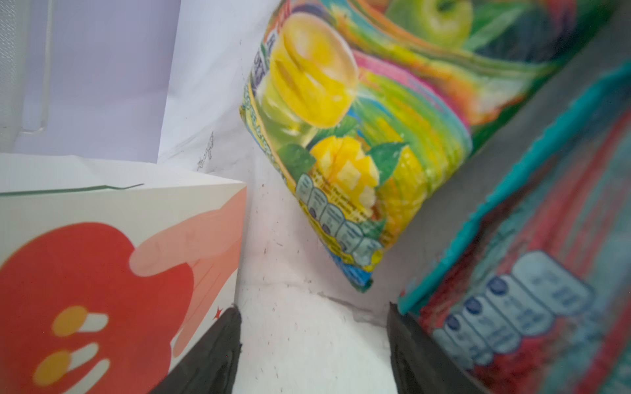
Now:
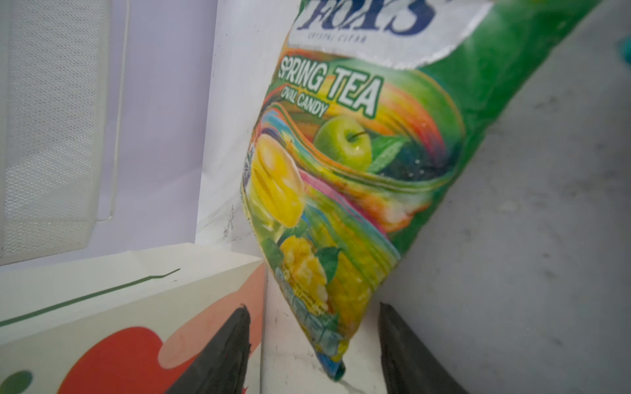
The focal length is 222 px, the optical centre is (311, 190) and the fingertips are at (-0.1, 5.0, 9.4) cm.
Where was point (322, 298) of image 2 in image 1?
[366, 204]
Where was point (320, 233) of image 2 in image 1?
[377, 129]
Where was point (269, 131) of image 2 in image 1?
[307, 8]
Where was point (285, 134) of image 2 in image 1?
[336, 8]
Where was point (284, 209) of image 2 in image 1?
[318, 108]
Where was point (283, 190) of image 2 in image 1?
[320, 84]
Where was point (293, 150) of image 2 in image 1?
[348, 28]
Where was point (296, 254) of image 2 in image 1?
[336, 156]
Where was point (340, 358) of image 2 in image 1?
[372, 269]
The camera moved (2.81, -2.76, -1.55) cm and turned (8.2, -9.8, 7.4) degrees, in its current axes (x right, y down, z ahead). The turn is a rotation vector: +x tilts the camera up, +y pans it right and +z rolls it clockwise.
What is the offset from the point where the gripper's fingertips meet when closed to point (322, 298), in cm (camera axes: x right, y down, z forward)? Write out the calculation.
Match in image 1: (366, 204)
Lens distortion: small
Without the rotation = (366, 204) rotated by (-8.2, 9.8, -7.4) degrees = (414, 228)
Parallax in x = 414 − 322 = 92 px
Pixels from centre = 414 − 311 = 103 px
Depth = (focal length × move right − pixels from centre × move ahead) / parallax = (222 × 2.81 − 103 × (-1.55)) / 92 = (623.82 − (-159.65)) / 92 = 783.47 / 92 = 8.5 cm
Right of the camera ≈ 0.4 cm
Down from the camera ≈ 3.9 cm
Offset = (right, down, depth) − fingertips = (0.4, 3.9, 8.5) − (-0.1, 5.0, 9.4) = (0.5, -1.1, -0.9) cm
Between the fingers? maybe
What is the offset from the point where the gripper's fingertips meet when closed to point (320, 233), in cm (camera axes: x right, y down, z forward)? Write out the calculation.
Match in image 1: (377, 129)
Lens distortion: small
Without the rotation = (377, 129) rotated by (-8.2, 9.8, -7.4) degrees = (411, 149)
Parallax in x = 411 − 320 = 91 px
Pixels from centre = 411 − 311 = 100 px
Depth = (focal length × move right − pixels from centre × move ahead) / parallax = (222 × 2.81 − 100 × (-1.55)) / 91 = (623.82 − (-155)) / 91 = 778.82 / 91 = 8.6 cm
Right of the camera = (x − centre x) × depth / focal length = (320 − 311) × 8.6 / 222 = 0.3 cm
Down from the camera = (y − centre y) × depth / focal length = (233 − 190) × 8.6 / 222 = 1.7 cm
Offset = (right, down, depth) − fingertips = (0.3, 1.7, 8.6) − (-0.1, 5.0, 9.4) = (0.4, -3.3, -0.8) cm
Between the fingers? no
